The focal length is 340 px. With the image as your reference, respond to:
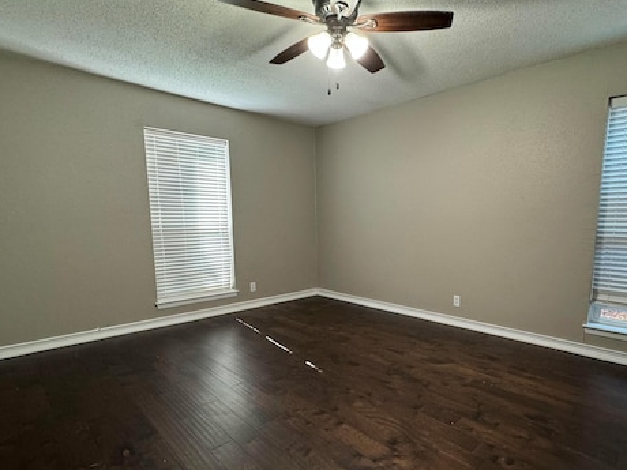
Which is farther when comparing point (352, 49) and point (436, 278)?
point (436, 278)

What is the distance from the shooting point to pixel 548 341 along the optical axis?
2.82 m

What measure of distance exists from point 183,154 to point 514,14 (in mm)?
3421

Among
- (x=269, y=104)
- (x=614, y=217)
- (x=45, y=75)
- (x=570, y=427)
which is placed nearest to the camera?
(x=570, y=427)

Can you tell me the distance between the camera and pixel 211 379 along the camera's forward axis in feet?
8.39

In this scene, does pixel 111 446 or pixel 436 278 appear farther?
pixel 436 278

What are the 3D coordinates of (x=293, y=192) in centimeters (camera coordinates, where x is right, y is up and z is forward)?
(-24, 58, 503)

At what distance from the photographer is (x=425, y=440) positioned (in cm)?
167

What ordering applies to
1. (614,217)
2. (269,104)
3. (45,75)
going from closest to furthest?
(614,217), (45,75), (269,104)

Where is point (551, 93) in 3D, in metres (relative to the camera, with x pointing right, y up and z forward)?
(2.10, 1.23, 2.84)

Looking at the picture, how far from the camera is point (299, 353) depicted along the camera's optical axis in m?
2.96

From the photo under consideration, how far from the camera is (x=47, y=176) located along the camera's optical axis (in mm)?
3330

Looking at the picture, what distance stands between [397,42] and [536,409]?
2.76 meters

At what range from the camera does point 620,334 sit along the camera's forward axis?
239cm

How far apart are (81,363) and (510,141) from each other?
429 centimetres

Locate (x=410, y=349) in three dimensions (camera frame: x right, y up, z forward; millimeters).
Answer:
(916, -1068, 2931)

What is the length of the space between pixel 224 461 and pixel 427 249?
117 inches

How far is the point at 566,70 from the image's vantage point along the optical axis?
109 inches

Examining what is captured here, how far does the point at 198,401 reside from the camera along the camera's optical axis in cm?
225

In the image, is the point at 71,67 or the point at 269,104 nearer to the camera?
the point at 71,67

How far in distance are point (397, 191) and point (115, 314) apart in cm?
338

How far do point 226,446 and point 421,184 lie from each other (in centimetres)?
322

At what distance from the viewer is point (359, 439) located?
173 centimetres
